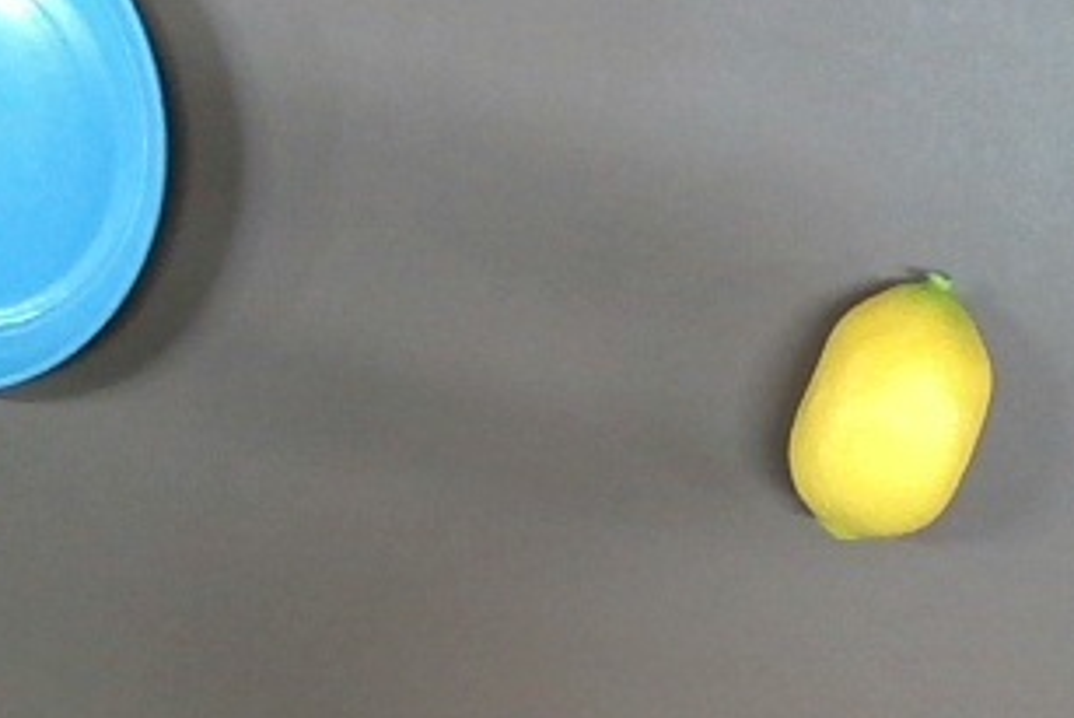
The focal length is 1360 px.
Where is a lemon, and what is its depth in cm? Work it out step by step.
Pixel: (893, 408)
Edge pixels: (839, 538), (950, 280)
Span in the image = √((950 − 839)² + (538 − 280)²) = 281 px
Actual span ≈ 9.3 cm
Depth = focal length × actual span ÷ span in the image = 1360 × 9.3 ÷ 281 = 45.0 cm
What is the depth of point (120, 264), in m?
0.489
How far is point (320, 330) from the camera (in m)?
0.504
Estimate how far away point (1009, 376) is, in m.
0.475
